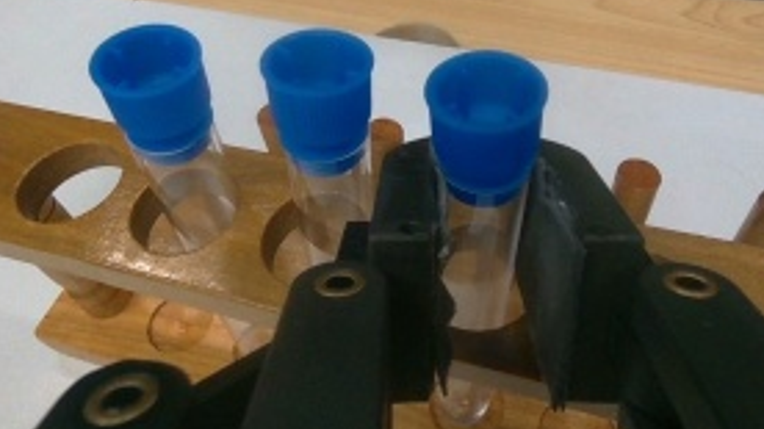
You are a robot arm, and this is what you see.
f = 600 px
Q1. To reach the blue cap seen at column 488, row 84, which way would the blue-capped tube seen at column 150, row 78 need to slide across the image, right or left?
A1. right

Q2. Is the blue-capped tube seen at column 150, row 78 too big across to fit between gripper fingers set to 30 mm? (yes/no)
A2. no

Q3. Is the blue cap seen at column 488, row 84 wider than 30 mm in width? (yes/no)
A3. no

